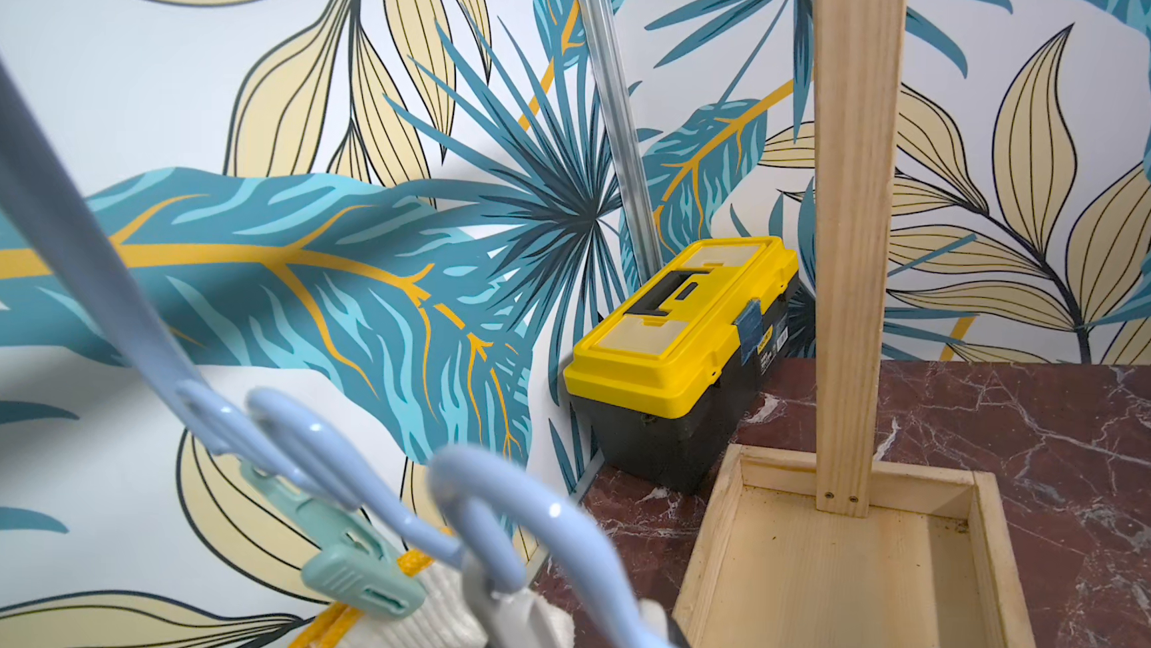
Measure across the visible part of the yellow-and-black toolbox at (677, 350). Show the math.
True size ~ 36.8 cm
Edges: (609, 462), (747, 238)
Size in the image = sqrt((747 - 609)**2 + (462 - 238)**2) = 263 px
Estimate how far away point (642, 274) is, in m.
0.803
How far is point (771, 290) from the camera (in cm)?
59.6
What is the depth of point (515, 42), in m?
0.527
